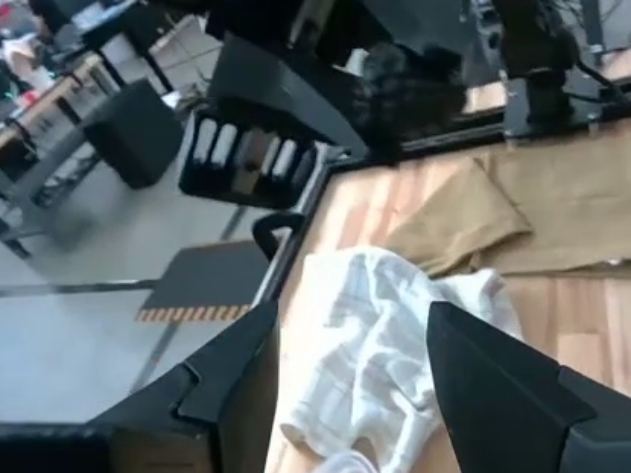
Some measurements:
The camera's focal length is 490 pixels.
How much more remote from the camera is pixel (292, 472) than pixel (542, 431) (meters)? Number only. Answer: 0.45
Pixel (513, 130) and pixel (125, 306): how much farther off is the second one (meters)? Number only. Answer: 2.17
What's the as-the-crow-flies distance from pixel (180, 47) to pixel (133, 291) (meters)? Number only. Answer: 3.33
